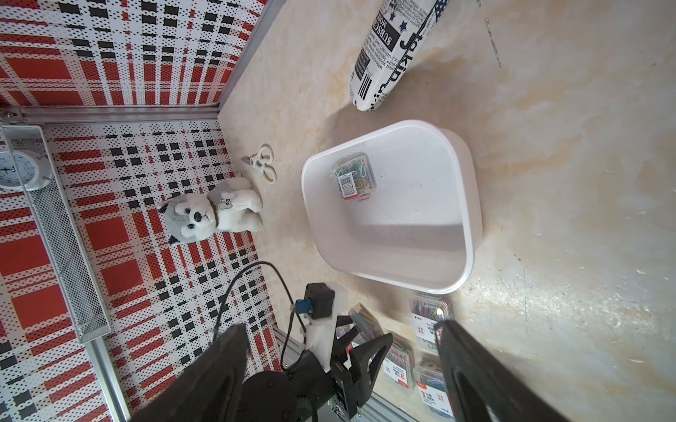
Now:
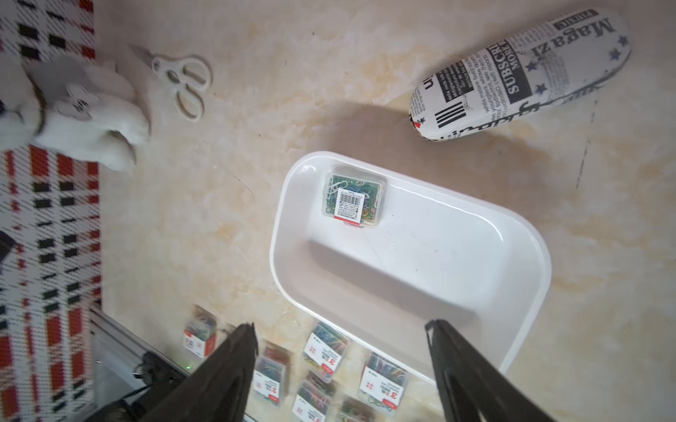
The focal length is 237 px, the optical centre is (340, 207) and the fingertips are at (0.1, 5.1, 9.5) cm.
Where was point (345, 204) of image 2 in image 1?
[345, 186]
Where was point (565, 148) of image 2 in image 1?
[472, 42]
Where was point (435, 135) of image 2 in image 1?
[367, 106]
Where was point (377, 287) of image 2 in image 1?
[398, 239]
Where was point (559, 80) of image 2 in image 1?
[411, 9]
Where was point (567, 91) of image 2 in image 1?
[425, 10]
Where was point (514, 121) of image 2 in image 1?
[419, 54]
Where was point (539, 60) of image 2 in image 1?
[394, 8]
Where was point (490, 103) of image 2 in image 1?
[380, 61]
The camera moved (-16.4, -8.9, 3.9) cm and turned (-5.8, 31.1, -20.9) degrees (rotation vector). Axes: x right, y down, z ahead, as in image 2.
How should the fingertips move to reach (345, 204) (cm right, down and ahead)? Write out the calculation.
Same point in image 1: (345, 186)
Lens distortion: small
With the camera's turn undone = (345, 186) rotated by (5.8, -31.1, 20.9) degrees = (220, 134)
Shift in x = 220 - 345 = -125 px
Pixels from centre = 220 - 340 = -120 px
Depth = (focal length * move right - pixels from centre * move ahead) / shift = (237 * (-16.4) - (-120) * 3.9) / (-125) = (-3886.8 - (-468)) / (-125) = -3418.8 / (-125) = 27.4 cm
Right of the camera = (x - centre x) * depth / focal length = (345 - 340) * 27.4 / 237 = 0.6 cm
Down from the camera = (y - centre y) * depth / focal length = (204 - 207) * 27.4 / 237 = -0.3 cm
From the fingertips = (right, down, depth) - fingertips = (0.6, -0.3, 27.4) - (0.1, 5.1, 9.5) = (0.5, -5.4, 17.9) cm
Between the fingers? no
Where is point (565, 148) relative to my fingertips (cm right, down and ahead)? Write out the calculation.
Same point in image 1: (472, 42)
Lens distortion: small
With the camera's turn undone = (472, 42) rotated by (5.8, -31.1, 20.9) degrees = (384, 70)
Shift in x = 384 - 565 = -181 px
Pixels from centre = 384 - 340 = 44 px
Depth = (focal length * move right - pixels from centre * move ahead) / shift = (237 * (-16.4) - 44 * 3.9) / (-181) = (-3886.8 - 171.6) / (-181) = -4058.4 / (-181) = 22.4 cm
Right of the camera: about 21.4 cm
Down from the camera: about -5.2 cm
From the fingertips = (right, down, depth) - fingertips = (21.4, -5.2, 22.4) - (0.1, 5.1, 9.5) = (21.3, -10.3, 12.9) cm
Between the fingers? no
